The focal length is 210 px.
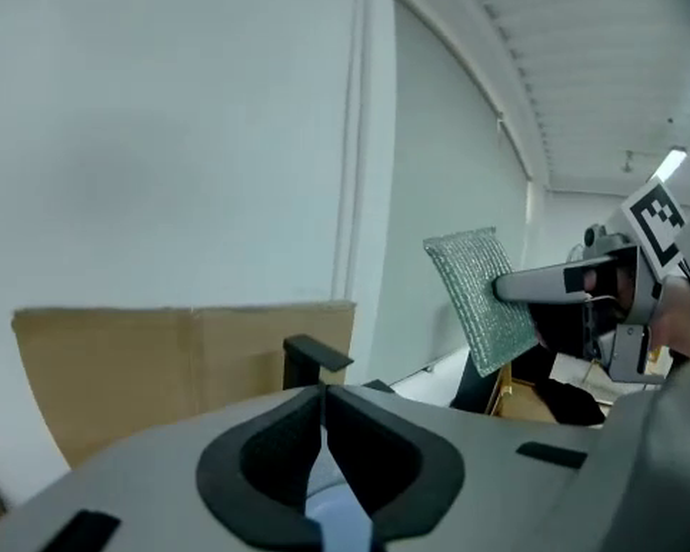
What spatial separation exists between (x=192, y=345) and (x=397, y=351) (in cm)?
96.1

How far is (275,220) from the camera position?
361 millimetres

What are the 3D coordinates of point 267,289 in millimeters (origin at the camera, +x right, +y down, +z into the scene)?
(-137, 24, 367)

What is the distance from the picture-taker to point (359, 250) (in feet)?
1.493

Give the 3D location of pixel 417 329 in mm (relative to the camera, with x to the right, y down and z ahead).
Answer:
(393, 284, 1123)

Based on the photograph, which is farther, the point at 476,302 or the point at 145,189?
the point at 145,189

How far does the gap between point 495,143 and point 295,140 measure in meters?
2.101

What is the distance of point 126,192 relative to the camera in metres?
0.206

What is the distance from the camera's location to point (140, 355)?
0.722 feet

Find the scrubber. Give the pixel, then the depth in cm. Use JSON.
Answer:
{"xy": [482, 298], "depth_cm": 18.5}

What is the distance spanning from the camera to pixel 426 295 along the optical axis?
1.124 meters

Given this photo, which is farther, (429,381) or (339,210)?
(429,381)

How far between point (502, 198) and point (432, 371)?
65.90 inches

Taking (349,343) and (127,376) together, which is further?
(349,343)

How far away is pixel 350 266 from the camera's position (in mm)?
457

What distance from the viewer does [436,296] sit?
119.3cm

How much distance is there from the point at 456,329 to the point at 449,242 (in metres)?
1.466

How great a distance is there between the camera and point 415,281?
40.93 inches
